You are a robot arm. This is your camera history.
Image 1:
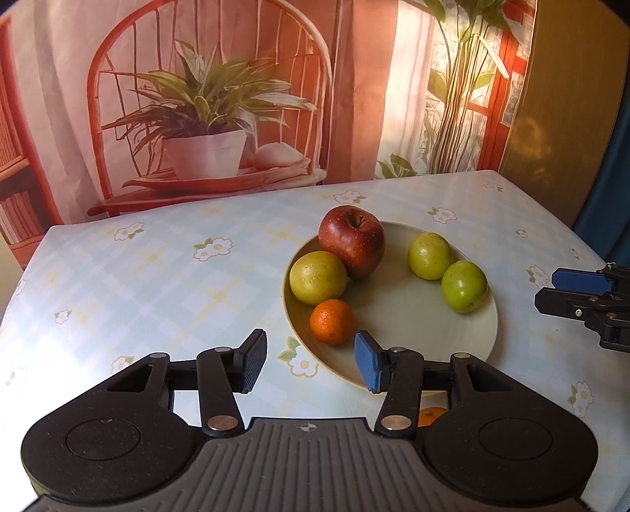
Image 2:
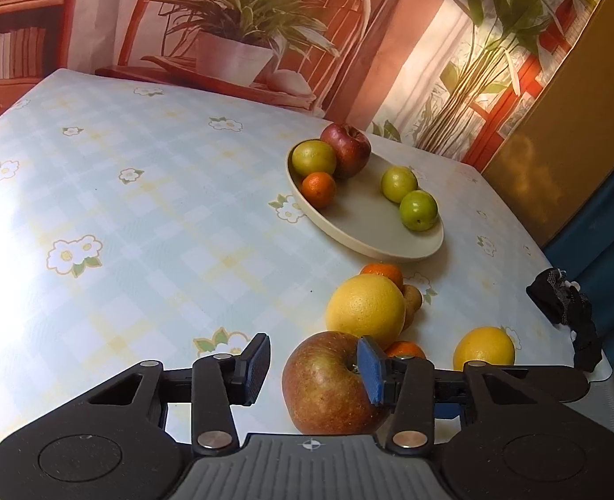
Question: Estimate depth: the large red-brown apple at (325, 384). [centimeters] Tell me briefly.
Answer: Approximately 15.6 centimeters.

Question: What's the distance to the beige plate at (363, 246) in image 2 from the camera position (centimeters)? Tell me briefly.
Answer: 28.8 centimeters.

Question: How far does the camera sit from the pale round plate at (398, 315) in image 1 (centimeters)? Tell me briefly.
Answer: I'd estimate 25.2 centimeters.

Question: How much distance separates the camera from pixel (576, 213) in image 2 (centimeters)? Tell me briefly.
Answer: Estimated at 73.4 centimeters.

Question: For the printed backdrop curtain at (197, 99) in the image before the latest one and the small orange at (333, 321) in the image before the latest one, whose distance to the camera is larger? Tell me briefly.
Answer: The printed backdrop curtain is further.

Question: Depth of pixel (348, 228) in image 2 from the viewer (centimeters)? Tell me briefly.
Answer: Looks like 33.2 centimeters.

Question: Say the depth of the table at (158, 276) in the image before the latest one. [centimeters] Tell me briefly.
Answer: I'd say 28.3 centimeters.

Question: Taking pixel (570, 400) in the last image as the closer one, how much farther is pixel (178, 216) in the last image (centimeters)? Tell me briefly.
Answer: 12.6 centimeters behind.

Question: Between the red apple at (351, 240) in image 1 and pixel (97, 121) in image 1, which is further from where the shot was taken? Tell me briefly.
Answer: Probably pixel (97, 121) in image 1.

